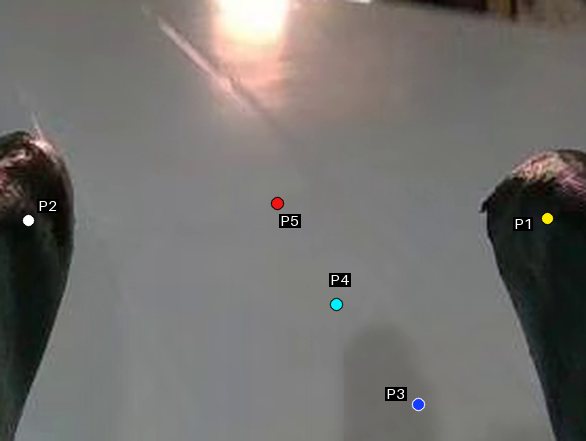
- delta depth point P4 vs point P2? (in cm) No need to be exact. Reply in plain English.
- The gap is 24 cm.
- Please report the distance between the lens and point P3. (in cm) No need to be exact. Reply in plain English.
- About 28 cm from the camera.
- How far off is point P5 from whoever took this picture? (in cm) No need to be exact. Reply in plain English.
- The camera is 38 cm from point P5.
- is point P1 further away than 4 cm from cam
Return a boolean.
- True
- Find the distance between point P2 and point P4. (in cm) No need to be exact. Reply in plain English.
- I get 24 cm.
